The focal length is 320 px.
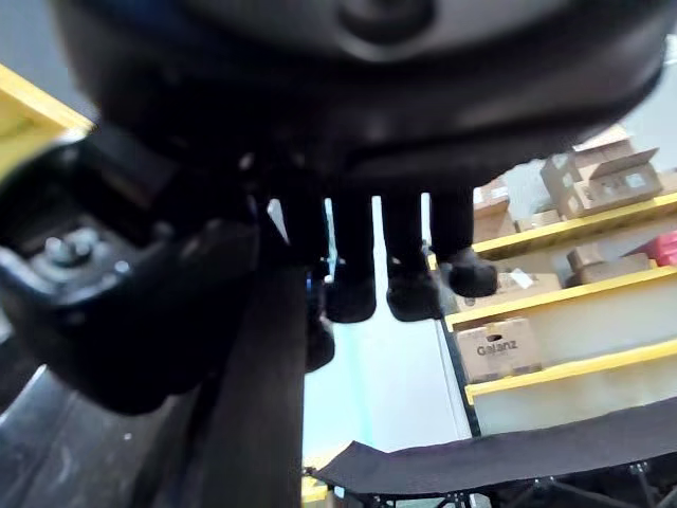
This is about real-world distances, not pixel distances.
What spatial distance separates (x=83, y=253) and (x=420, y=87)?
0.05 metres

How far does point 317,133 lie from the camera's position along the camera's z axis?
0.179 feet

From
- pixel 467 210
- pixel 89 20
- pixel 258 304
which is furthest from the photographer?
pixel 467 210

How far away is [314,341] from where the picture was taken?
103 mm

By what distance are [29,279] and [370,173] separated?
0.176ft

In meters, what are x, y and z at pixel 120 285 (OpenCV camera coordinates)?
(-0.030, 0.003, 0.042)

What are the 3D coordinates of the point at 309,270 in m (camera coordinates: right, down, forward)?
(-0.011, 0.003, 0.098)

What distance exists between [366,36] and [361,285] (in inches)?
2.92

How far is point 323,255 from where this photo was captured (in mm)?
103

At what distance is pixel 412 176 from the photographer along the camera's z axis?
0.07m

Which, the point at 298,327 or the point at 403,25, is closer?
the point at 403,25

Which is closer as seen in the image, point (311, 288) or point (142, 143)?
point (142, 143)

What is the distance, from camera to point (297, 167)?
6.0cm

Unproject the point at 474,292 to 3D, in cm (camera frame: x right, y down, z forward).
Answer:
(4.3, 1.1, 10.7)

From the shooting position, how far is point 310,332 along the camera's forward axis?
102 millimetres

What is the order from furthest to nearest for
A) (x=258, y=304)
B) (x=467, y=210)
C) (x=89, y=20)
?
(x=467, y=210) > (x=258, y=304) > (x=89, y=20)

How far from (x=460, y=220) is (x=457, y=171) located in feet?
0.13

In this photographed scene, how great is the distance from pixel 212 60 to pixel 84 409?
0.182ft

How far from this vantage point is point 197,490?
0.05 metres

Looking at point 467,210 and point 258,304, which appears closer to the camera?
point 258,304

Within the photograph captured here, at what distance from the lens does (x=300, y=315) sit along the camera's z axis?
7.3 centimetres

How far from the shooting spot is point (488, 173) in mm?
66

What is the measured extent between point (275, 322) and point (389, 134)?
0.04m
